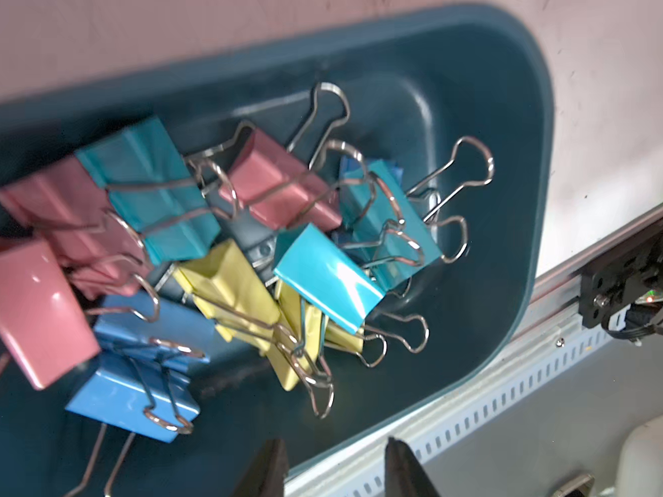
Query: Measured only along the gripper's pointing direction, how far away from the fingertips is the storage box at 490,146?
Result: 0.108 m
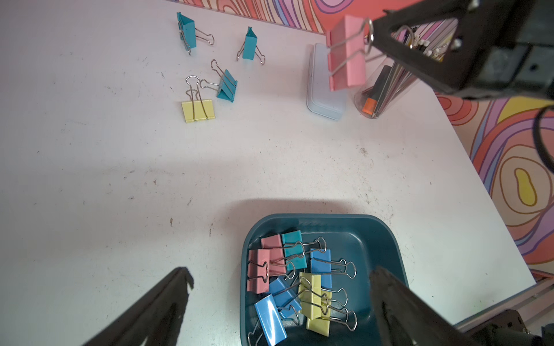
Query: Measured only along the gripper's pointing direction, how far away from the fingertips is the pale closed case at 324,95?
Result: 0.393 m
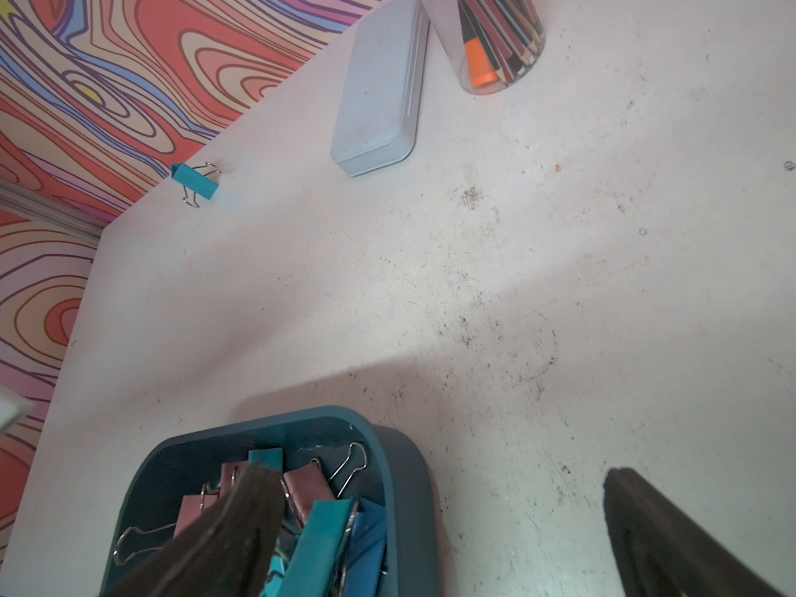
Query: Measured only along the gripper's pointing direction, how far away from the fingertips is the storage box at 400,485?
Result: 0.054 m
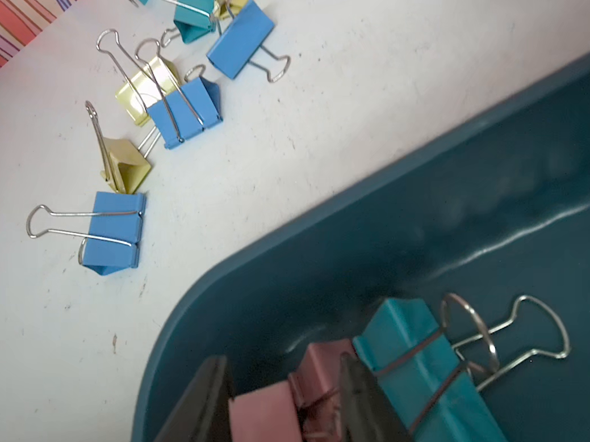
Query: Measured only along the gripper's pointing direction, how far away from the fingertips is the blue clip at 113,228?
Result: 0.154 m
